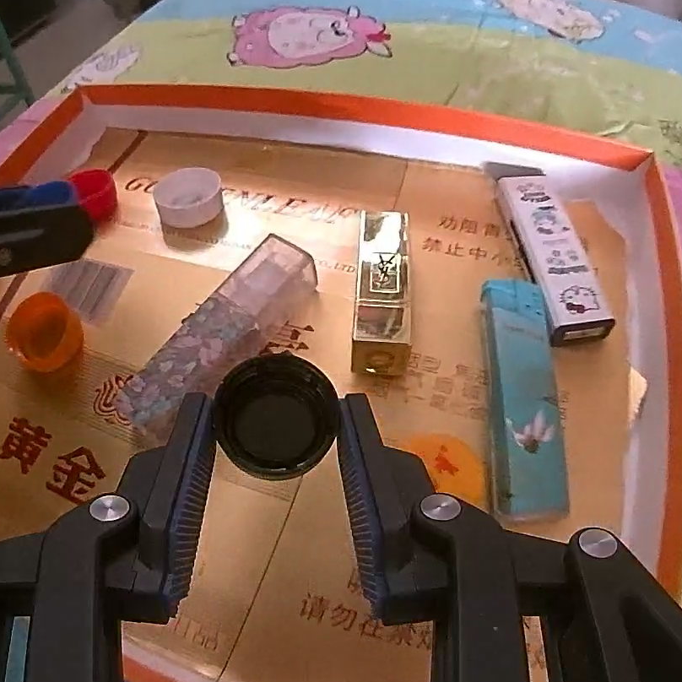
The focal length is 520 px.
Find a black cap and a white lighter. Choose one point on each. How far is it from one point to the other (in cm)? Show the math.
Black cap: pixel (275, 426), depth ~ 11.9 cm
White lighter: pixel (554, 253), depth ~ 17.3 cm
Offset in the image plane ~ 11.0 cm
Depth offset = 17.3 - 11.9 = 5.4 cm
Total distance = sqrt(offset in the image plane**2 + depth offset**2) = sqrt(11.0**2 + 5.4**2) = 12.3 cm
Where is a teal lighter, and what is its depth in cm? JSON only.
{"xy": [524, 405], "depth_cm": 13.9}
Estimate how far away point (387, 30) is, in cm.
33.1
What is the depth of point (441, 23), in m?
0.33
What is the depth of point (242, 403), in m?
0.12
